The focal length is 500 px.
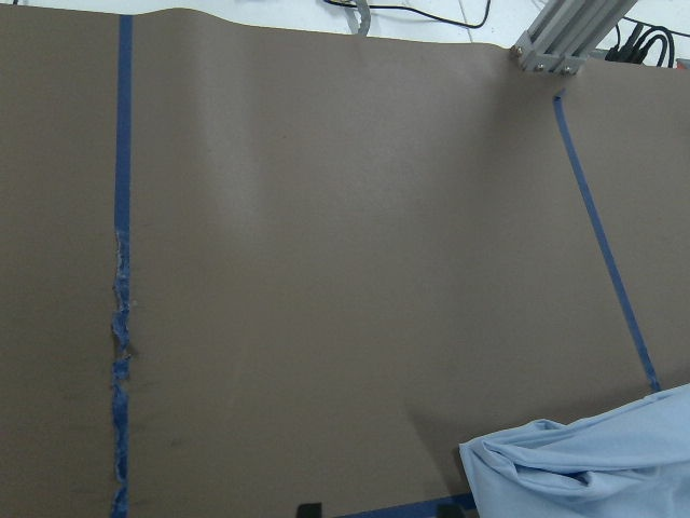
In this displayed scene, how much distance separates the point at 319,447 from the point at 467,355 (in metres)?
0.128

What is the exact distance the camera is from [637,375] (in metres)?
0.404

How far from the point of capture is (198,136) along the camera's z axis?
1.263 ft

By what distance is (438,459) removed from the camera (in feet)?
1.111

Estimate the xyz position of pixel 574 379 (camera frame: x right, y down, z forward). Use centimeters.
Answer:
(17.7, 9.1, 38.8)

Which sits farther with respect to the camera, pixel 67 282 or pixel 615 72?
pixel 615 72

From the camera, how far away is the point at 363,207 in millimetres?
398

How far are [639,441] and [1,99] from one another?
0.531m

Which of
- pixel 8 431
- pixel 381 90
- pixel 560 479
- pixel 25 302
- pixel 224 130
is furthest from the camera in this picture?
pixel 381 90

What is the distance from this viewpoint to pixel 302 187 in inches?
15.40

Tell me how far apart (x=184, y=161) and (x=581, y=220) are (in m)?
0.343

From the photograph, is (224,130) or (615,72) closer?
(224,130)

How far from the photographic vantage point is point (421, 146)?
436mm

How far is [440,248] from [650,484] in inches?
9.18

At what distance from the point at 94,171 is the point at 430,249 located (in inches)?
10.04

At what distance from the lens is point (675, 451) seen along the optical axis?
1.257 feet

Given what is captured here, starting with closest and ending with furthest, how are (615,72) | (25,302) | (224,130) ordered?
(25,302) < (224,130) < (615,72)

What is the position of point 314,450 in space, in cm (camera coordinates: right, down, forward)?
(-2.0, 12.0, 32.0)

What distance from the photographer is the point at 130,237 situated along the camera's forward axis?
343 mm

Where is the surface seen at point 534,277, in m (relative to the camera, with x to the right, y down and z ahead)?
(0.156, 0.013, 0.414)

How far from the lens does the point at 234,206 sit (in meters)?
0.370

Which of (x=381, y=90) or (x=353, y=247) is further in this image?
(x=381, y=90)

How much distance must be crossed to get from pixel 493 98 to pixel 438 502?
14.06 inches
